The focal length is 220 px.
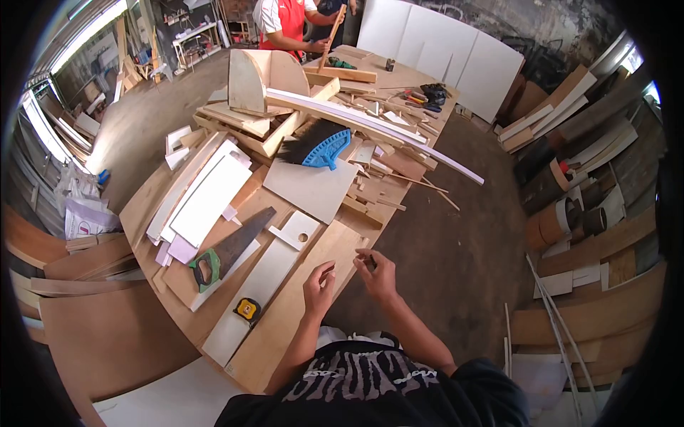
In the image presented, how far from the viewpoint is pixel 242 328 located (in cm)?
61.7

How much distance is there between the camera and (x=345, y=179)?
0.836m

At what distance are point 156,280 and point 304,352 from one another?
737 millimetres

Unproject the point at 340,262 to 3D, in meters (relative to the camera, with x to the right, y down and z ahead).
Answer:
(0.002, 0.207, 0.780)

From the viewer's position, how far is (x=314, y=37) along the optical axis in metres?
2.666

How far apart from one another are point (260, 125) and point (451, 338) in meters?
1.731

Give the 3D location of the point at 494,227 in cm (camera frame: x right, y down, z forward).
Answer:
(143.6, 20.4, 165.6)

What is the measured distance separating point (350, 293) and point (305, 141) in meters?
0.983

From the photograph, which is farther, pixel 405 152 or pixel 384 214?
pixel 405 152

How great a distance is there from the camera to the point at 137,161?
2016mm

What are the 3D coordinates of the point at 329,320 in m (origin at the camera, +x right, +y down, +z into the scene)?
(-0.065, 0.766, 1.314)

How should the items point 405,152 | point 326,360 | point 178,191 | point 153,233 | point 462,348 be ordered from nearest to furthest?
1. point 326,360
2. point 153,233
3. point 178,191
4. point 405,152
5. point 462,348

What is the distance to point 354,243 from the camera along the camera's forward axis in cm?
82.2

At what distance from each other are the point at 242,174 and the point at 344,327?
116.8cm

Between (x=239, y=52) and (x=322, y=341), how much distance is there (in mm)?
1159

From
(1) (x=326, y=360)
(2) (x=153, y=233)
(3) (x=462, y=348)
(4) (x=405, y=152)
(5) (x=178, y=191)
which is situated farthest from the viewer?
(3) (x=462, y=348)

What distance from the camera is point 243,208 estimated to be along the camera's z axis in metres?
0.851

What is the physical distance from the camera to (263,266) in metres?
0.754

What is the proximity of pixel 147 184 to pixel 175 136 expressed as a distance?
0.330 meters

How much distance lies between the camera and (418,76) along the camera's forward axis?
153.8 cm

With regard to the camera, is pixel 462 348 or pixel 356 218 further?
pixel 462 348

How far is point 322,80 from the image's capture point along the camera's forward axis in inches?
43.15

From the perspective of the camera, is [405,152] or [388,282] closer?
[388,282]
